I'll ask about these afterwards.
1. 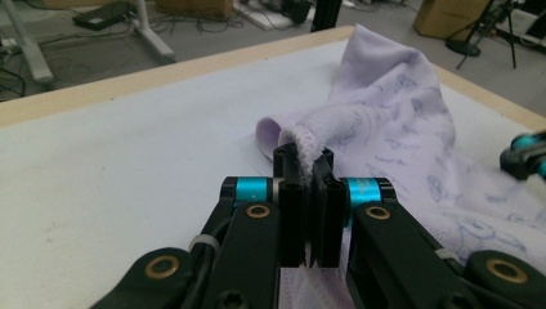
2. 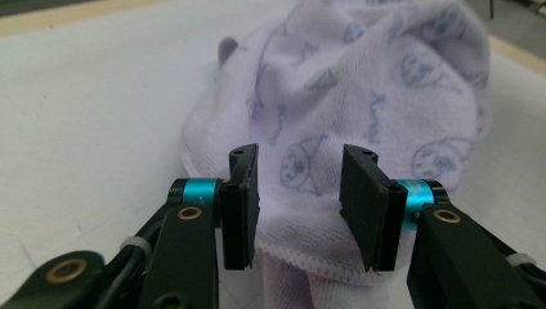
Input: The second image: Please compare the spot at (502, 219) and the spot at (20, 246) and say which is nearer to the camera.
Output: The spot at (20, 246).
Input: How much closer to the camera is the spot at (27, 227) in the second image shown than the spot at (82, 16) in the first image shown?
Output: 162.1 cm.
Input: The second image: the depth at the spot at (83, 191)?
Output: Roughly 15.8 cm.
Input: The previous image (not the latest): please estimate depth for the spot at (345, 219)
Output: Roughly 8.2 cm.
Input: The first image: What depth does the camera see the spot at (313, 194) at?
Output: Roughly 8.7 cm.
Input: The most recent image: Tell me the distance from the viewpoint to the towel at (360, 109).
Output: Roughly 17.2 cm.
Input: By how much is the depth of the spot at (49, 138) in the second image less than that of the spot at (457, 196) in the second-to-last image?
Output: 5.6 cm.
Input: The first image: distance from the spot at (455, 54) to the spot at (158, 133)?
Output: Roughly 263.9 cm.
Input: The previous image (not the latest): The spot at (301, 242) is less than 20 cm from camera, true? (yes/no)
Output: Yes.
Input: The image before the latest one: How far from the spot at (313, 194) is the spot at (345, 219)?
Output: Roughly 1.2 cm.
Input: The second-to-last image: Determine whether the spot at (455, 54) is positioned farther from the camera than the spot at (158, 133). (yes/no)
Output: Yes.
